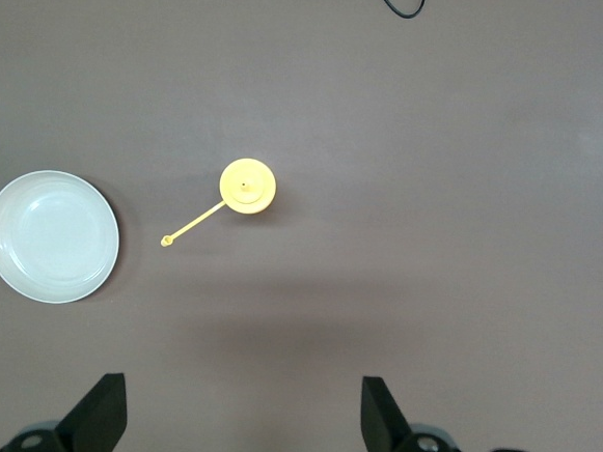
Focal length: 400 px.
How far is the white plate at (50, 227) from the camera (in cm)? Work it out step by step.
Real size: about 19.8 cm
Edge pixels: (23, 293), (81, 178)
Size in the image = sqrt((81 - 23)^2 + (293 - 178)^2) = 129 px
Depth = focal length * real size / size in the image = 400 * 19.8 / 129 = 61.4 cm
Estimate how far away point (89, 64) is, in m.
0.591
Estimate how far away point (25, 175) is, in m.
0.583
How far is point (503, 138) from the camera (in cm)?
60.4
